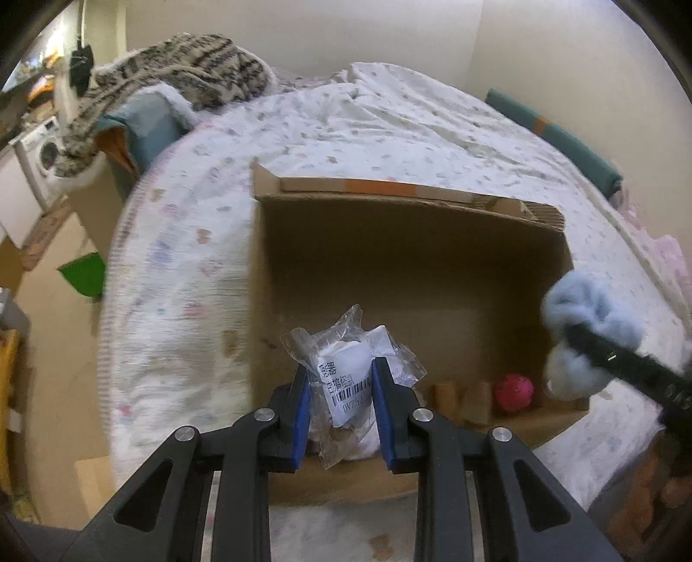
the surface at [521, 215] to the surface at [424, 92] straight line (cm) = 106
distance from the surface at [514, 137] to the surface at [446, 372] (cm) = 109
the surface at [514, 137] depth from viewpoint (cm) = 78
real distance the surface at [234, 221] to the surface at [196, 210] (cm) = 6
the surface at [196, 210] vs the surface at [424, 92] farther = surface at [424, 92]
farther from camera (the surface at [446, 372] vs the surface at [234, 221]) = surface at [234, 221]
